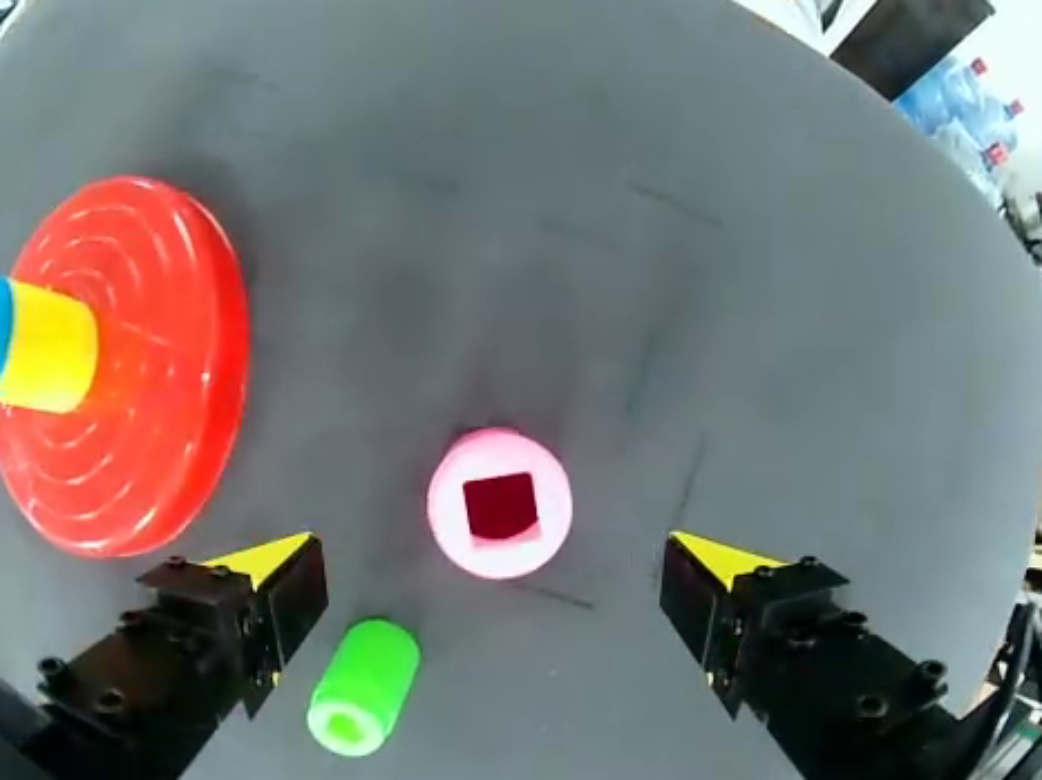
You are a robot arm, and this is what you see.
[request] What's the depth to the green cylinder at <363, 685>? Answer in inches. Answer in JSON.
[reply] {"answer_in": 4.4}
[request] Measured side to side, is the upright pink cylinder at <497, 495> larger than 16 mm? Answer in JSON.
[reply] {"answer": true}
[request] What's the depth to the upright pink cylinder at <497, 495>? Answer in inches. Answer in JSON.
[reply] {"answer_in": 4.4}
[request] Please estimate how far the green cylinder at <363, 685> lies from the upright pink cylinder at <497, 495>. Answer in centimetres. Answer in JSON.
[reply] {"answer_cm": 7.3}
